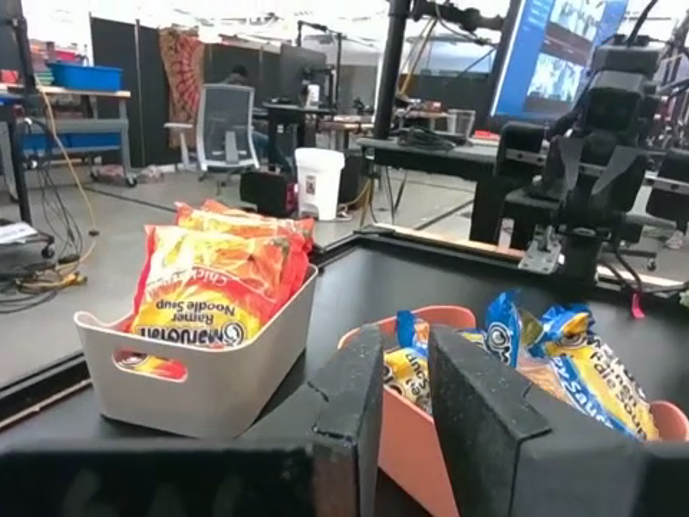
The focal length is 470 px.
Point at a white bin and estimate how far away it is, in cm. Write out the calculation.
Position in the image: (320, 162)
Endpoints: (299, 184), (339, 184)
Span in the image = 339 - 299 = 40 px
Real span ≈ 38.1 cm
Depth = focal length · real span / span in the image = 470 · 38.1 / 40 = 447.7 cm
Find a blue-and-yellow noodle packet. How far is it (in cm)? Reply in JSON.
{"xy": [597, 381], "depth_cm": 26.6}
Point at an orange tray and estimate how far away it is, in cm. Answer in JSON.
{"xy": [412, 466], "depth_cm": 28.7}
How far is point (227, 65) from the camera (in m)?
5.02
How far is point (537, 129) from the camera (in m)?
0.47
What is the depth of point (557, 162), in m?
0.44
